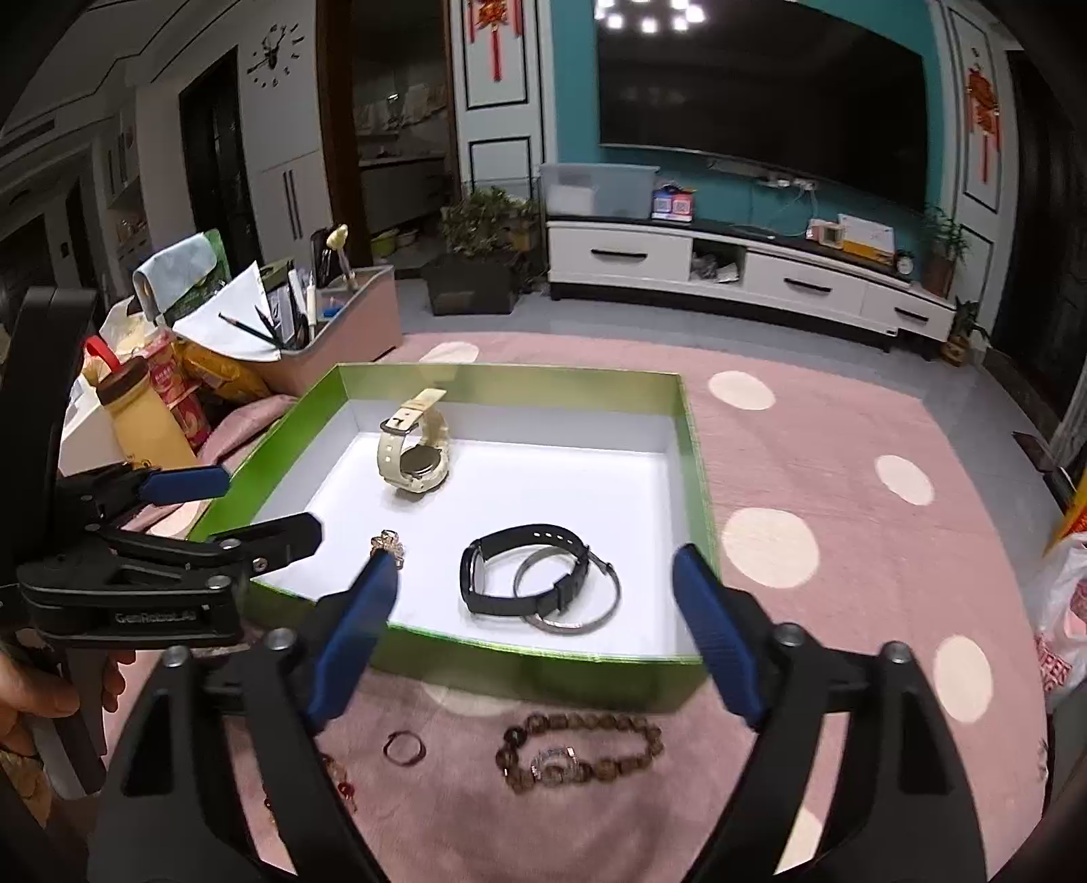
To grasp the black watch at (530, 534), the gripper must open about 67 millimetres.
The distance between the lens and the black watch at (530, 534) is 241 millimetres.
